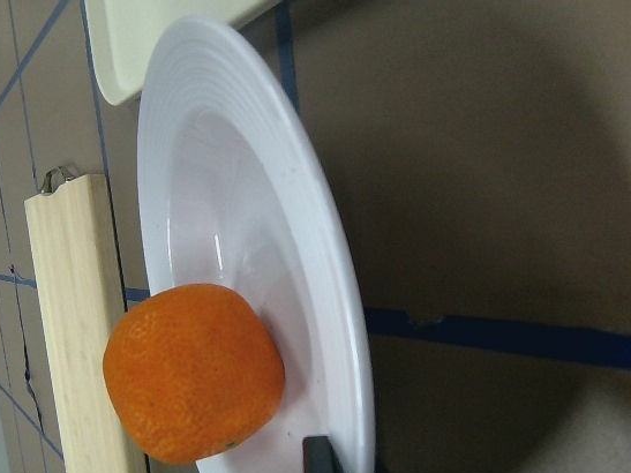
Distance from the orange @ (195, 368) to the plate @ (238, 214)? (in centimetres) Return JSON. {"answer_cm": 7.2}
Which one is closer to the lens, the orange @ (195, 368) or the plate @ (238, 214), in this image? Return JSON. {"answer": "orange"}
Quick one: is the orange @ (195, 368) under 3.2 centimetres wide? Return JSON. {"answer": false}
